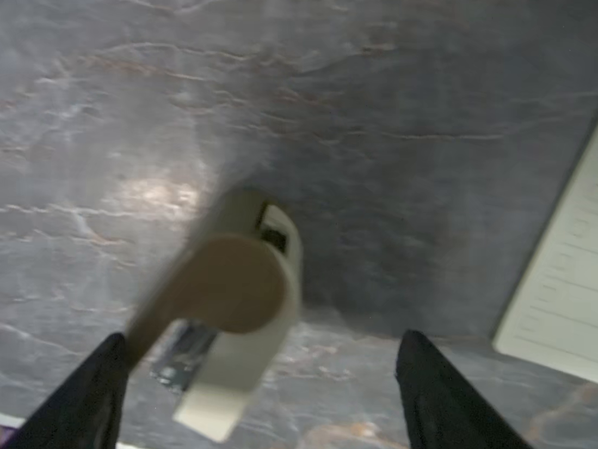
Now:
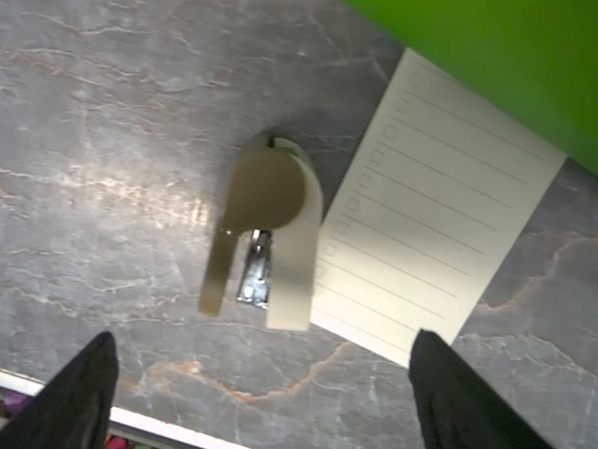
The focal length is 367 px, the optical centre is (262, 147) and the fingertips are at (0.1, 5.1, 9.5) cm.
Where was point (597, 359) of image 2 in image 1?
out of view
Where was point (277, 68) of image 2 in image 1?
[467, 8]
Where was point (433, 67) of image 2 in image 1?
out of view
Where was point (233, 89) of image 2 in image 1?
[399, 52]
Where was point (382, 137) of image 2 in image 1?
out of view
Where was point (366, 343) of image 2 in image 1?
out of view
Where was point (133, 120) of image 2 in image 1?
[257, 120]
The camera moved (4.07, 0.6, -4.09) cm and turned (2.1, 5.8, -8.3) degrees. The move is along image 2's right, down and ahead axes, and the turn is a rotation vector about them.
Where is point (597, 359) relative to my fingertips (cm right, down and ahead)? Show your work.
Match in image 1: out of view, so can't triangulate
Estimated depth ≈ 15.2 cm
Right of the camera ≈ 13.9 cm
Down from the camera ≈ 8.2 cm
From the fingertips = (right, down, depth) − fingertips = (13.9, 8.2, 15.2) − (0.1, 5.1, 9.5) = (13.8, 3.1, 5.7) cm
Would closing now pinch that exact spot? no
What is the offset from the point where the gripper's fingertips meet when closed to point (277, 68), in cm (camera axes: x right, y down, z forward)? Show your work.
Match in image 1: (467, 8)
Lens distortion: small
Without the rotation = (467, 8) rotated by (-2.1, -5.8, 8.3) degrees = (434, 56)
Shift in x = 434 − 277 = 157 px
Pixels from centre = 434 − 262 = 172 px
Depth = (focal length × move right − pixels from centre × move ahead) ÷ shift = (367 × 4.07 − 172 × (-4.09)) ÷ 157 = (1493.69 − (-703.48)) ÷ 157 = 2197.17 ÷ 157 = 14.0 cm
Right of the camera ≈ 0.5 cm
Down from the camera ≈ -2.8 cm
From the fingertips = (right, down, depth) − fingertips = (0.5, -2.8, 14.0) − (0.1, 5.1, 9.5) = (0.4, -7.9, 4.5) cm
Would closing now pinch that exact spot? no
